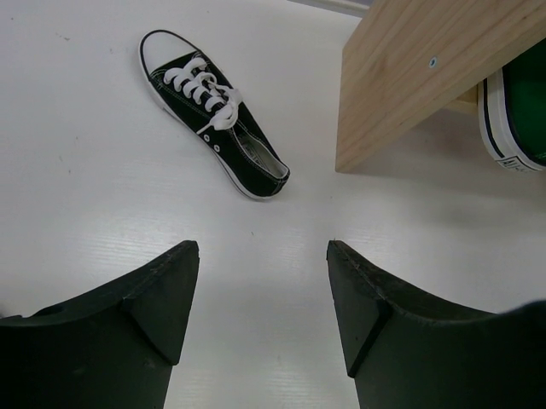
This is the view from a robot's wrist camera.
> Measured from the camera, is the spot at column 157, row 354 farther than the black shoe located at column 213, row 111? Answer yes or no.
No.
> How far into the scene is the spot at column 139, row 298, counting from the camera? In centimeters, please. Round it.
9 cm.
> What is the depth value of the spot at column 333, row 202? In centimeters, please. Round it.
46 cm.
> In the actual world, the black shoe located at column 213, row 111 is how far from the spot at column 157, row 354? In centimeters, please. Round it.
31 cm.
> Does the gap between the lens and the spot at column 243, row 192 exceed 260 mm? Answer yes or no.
Yes.
